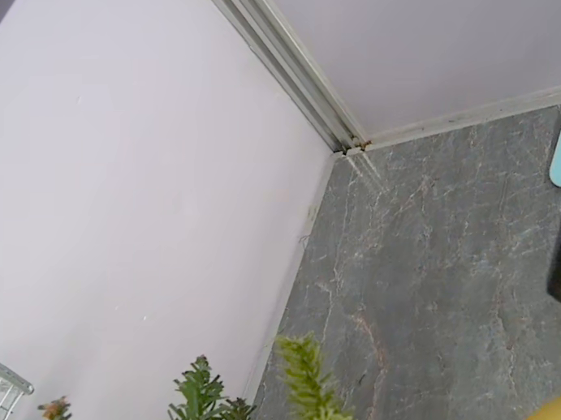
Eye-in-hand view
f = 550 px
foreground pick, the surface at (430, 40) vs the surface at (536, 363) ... The surface at (536, 363)
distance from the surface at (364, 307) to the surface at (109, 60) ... 32.8 centimetres
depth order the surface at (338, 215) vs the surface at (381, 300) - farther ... The surface at (338, 215)
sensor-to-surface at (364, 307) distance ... 54.2 centimetres
